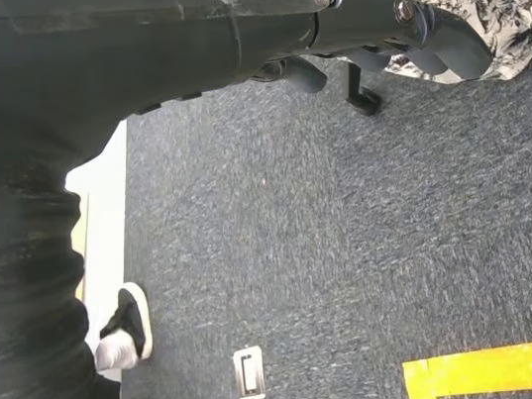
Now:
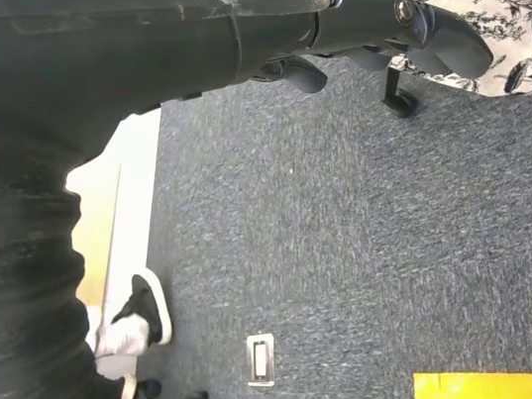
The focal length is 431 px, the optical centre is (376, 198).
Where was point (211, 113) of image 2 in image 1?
[178, 134]
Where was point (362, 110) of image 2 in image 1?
[328, 113]
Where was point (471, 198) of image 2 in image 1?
[440, 185]
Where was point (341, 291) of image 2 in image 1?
[324, 293]
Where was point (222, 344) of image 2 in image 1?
[209, 363]
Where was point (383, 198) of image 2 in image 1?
[357, 196]
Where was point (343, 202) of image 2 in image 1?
[318, 205]
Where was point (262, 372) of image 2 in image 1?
[252, 386]
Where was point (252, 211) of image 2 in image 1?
[228, 226]
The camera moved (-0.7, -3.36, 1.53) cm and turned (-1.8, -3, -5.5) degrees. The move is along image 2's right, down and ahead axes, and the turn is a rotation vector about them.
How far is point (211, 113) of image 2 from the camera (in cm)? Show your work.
Same point in image 1: (178, 134)
Lens distortion: small
Without the rotation = (178, 134) rotated by (1.8, 3, 5.5) degrees = (211, 104)
Disparity in y = 104 - 113 = -9 px, too small to triangulate
Depth by eye ≈ 149.7 cm
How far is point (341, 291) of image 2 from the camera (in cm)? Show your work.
Same point in image 1: (324, 293)
Lens distortion: small
Without the rotation = (324, 293) rotated by (1.8, 3, 5.5) degrees = (339, 274)
Disparity in y = 274 - 291 = -17 px
Pixels from centre = 274 - 198 = 76 px
Depth = (focal length · move down - pixels from centre · move ahead) / disparity = (431 · (-3.36) - 76 · 1.53) / (-17) = (-1448.16 - 116.28) / (-17) = -1564.44 / (-17) = 92.0 cm
